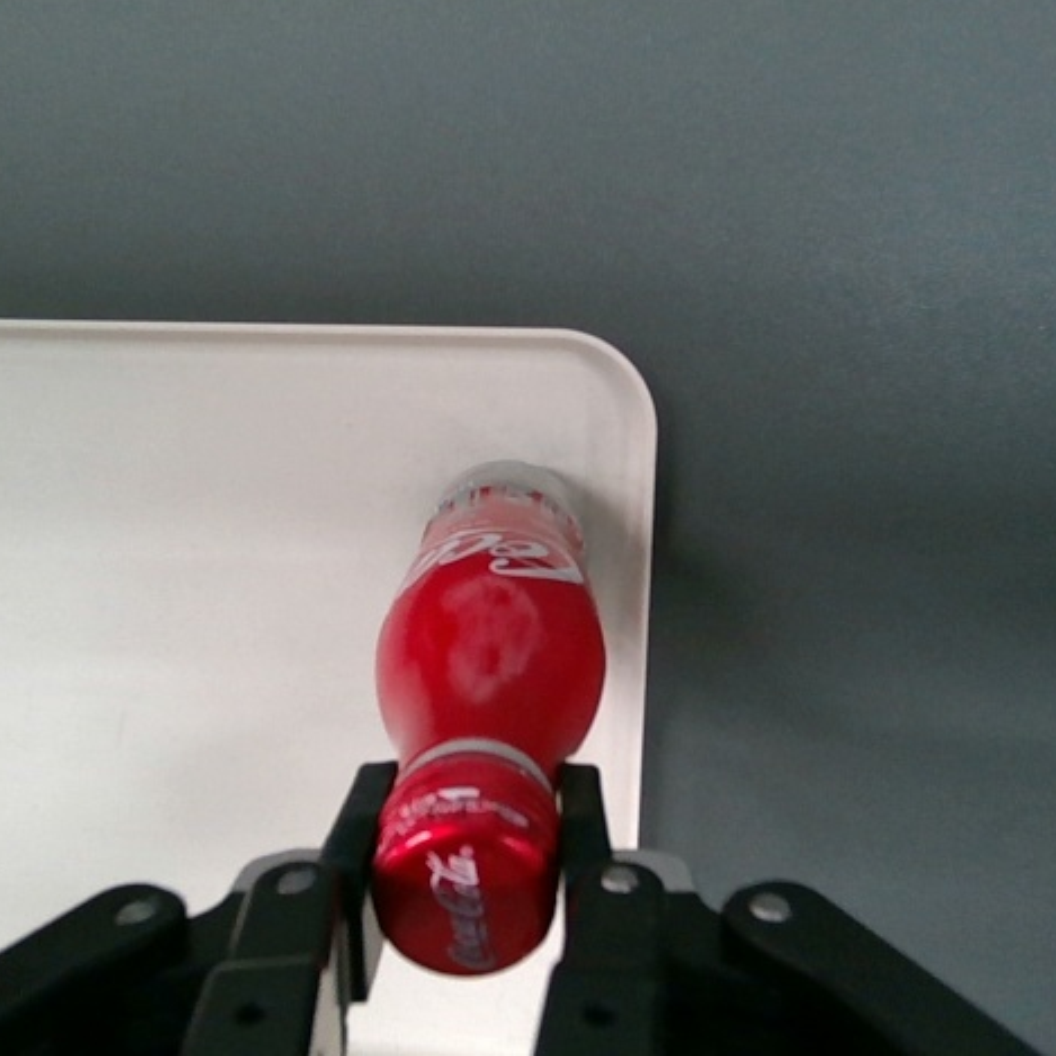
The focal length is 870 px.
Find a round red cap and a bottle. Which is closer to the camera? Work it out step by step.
Round red cap: pixel (462, 886), depth ≈ 11.4 cm
Bottle: pixel (489, 649), depth ≈ 15.8 cm
Depths: 11.4 < 15.8
Answer: round red cap
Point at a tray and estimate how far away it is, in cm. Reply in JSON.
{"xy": [102, 555], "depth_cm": 31.4}
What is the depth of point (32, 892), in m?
0.322
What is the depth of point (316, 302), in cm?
30.5
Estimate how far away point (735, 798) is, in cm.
29.7
